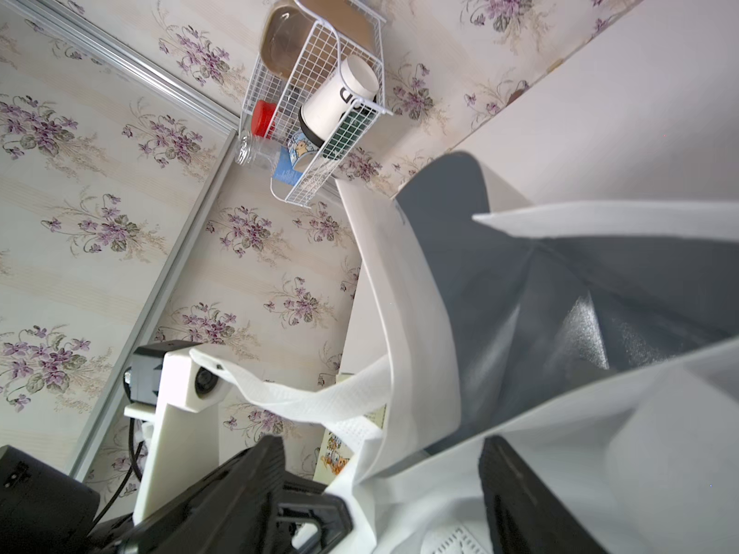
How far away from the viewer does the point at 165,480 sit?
0.573 feet

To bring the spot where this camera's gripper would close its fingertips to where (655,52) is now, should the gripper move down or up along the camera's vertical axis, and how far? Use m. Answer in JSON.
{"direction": "up", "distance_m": 0.295}

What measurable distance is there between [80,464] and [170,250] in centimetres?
35.0

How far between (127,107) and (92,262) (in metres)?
0.318

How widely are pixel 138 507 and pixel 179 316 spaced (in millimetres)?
518

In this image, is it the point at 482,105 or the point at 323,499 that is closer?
the point at 323,499

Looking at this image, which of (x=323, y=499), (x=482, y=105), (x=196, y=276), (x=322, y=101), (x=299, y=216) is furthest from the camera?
(x=299, y=216)

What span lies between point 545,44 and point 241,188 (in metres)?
0.660

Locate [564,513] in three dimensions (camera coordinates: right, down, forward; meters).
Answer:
(0.041, 0.047, 0.065)

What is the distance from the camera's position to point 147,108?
2.209ft

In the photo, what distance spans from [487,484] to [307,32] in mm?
554

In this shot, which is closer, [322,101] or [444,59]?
[322,101]

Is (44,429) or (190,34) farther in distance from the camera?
(190,34)

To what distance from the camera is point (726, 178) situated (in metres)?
0.258

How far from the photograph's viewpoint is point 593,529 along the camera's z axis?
0.518ft

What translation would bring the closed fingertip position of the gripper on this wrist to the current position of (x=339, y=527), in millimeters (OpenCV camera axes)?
(-17, 63, 56)

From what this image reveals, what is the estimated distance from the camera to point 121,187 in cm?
61.4

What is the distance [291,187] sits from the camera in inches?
25.08

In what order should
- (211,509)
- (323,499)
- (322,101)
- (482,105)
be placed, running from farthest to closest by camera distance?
(482,105), (322,101), (323,499), (211,509)

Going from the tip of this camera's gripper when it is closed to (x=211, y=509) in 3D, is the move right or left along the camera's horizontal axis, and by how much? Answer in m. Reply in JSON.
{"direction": "left", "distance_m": 0.036}

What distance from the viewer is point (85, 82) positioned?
0.622 m

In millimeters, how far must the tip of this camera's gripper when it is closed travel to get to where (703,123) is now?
414

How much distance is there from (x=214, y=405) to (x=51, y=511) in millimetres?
83

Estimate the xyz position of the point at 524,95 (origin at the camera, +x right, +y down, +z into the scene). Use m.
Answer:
(0.264, -0.287, 0.520)

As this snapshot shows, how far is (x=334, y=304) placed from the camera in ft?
2.640

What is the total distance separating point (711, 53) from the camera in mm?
303

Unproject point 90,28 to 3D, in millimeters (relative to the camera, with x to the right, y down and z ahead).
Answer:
(-550, -457, 620)
